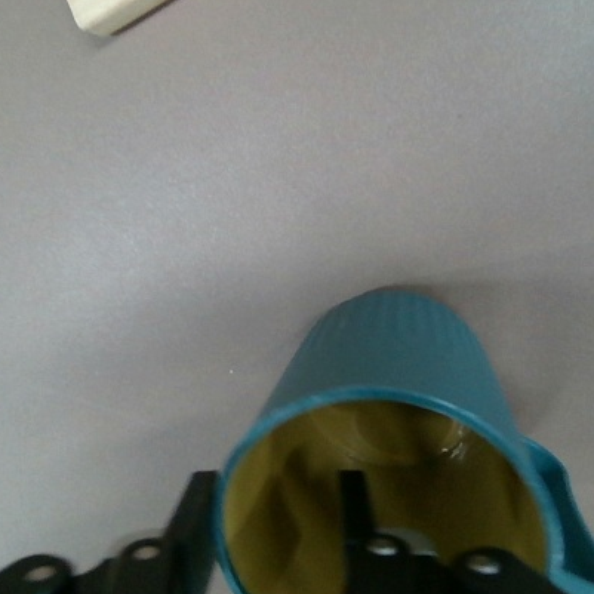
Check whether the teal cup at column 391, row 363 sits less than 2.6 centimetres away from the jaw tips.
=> no
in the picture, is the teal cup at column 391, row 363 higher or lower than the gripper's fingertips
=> higher
